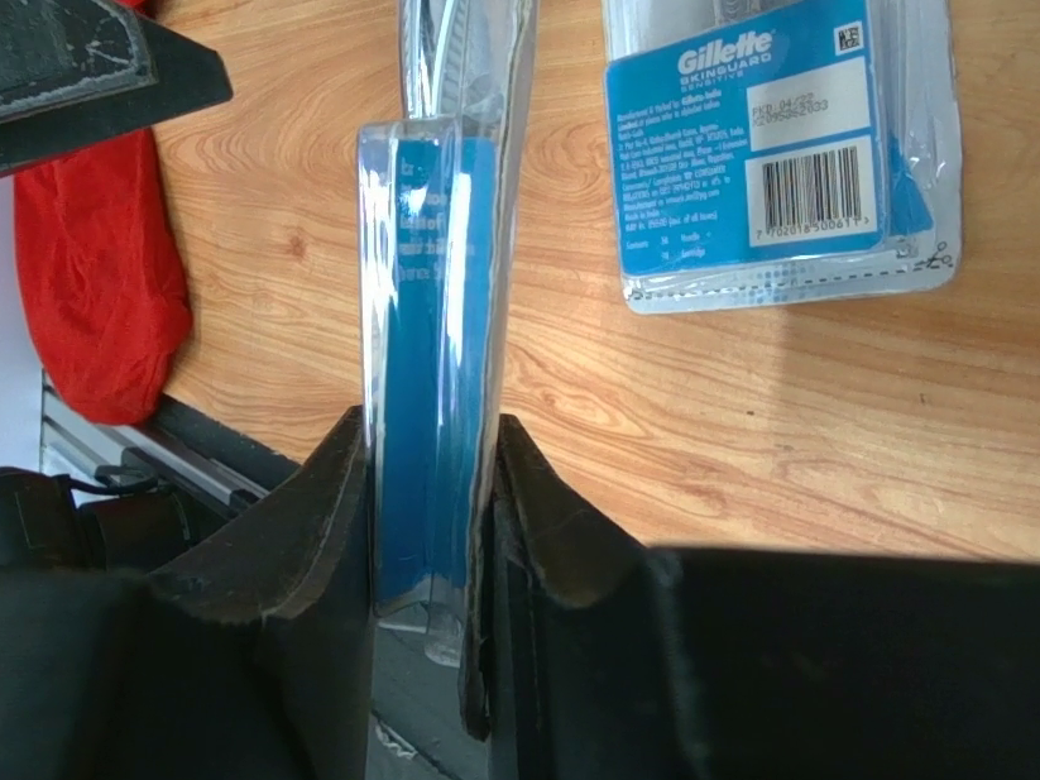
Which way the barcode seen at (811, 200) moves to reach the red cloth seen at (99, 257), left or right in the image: left.
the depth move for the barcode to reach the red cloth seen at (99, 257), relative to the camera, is farther
